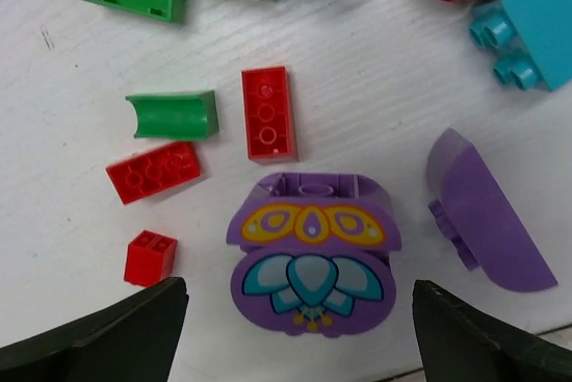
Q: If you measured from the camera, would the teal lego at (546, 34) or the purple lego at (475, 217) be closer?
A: the teal lego
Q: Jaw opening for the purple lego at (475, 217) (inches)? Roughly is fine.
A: around 1 in
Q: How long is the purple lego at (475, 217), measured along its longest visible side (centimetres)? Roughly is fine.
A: around 6 cm
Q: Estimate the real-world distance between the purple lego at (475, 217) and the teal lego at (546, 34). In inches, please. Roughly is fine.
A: around 2 in
